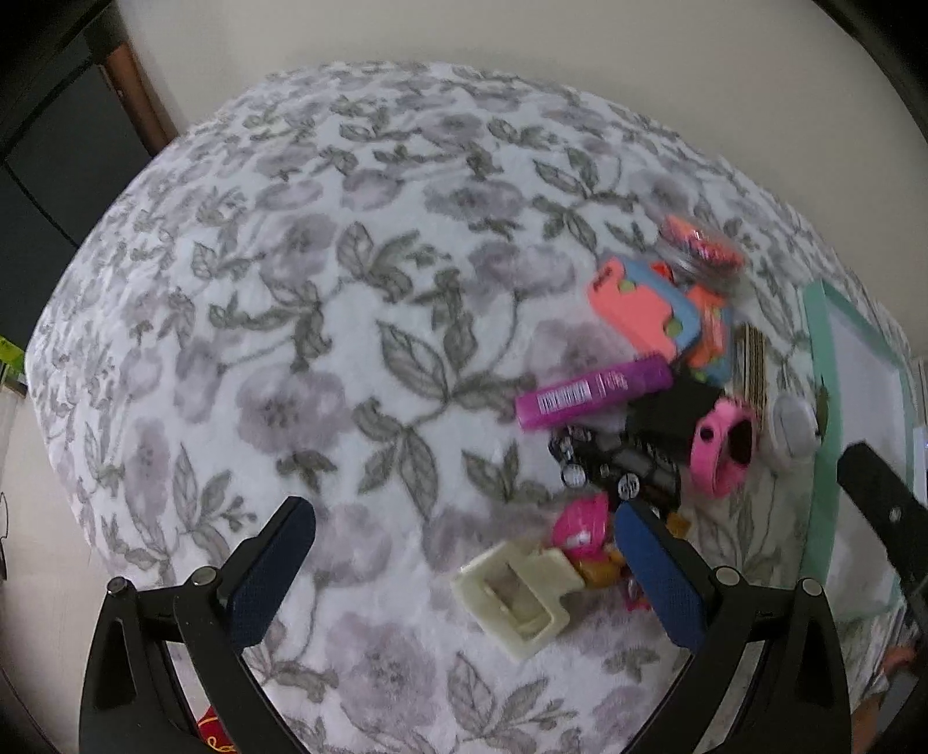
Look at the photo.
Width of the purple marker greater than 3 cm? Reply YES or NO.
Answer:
NO
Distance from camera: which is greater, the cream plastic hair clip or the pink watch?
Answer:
The cream plastic hair clip
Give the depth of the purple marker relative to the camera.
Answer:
16.9 cm
